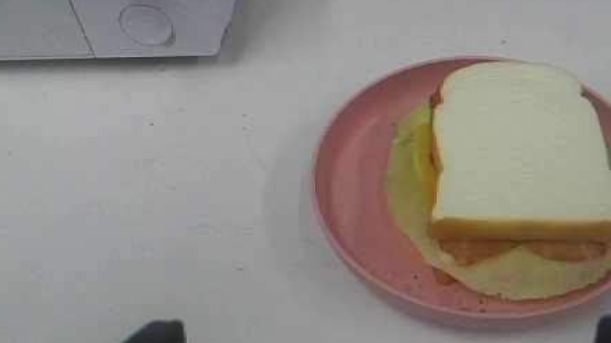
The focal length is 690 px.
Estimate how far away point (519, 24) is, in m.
0.569
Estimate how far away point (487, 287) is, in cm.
38.9
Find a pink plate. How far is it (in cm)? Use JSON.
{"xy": [361, 229], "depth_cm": 43.2}
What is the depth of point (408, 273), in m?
0.410
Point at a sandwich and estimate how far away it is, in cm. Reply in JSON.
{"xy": [514, 200], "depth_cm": 38.2}
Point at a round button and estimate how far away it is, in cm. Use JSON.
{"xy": [147, 25], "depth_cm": 49.7}
